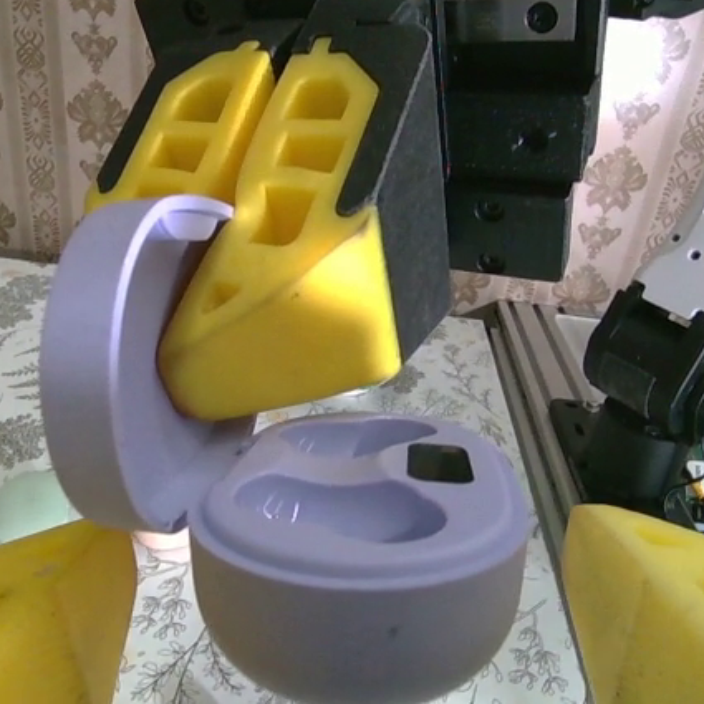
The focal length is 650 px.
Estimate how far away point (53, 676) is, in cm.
6.9
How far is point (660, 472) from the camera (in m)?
0.438
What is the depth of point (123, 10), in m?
0.651
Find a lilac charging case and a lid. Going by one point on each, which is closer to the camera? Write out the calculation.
Lilac charging case: at (373, 603), depth: about 5.7 cm
Lid: at (135, 462), depth: about 7.8 cm
Depths: 5.7 < 7.8
Answer: lilac charging case
